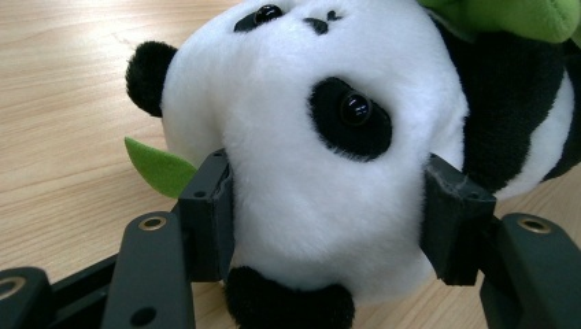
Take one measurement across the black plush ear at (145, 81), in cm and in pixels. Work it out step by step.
Actual size: about 2.3 cm
Opposite edges: (140, 107), (155, 42)
Size in the image = sqrt((155 - 140)^2 + (107 - 42)^2) = 67 px
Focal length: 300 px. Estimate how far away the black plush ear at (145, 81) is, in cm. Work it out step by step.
Distance = focal length * actual size / size in the image = 300 * 2.3 / 67 = 10.3 cm
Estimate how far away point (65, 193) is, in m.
0.144
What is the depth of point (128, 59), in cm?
21.3
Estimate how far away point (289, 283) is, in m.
0.074
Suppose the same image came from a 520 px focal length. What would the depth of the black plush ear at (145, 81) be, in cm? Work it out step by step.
Distance = focal length * actual size / size in the image = 520 * 2.3 / 67 = 17.9 cm
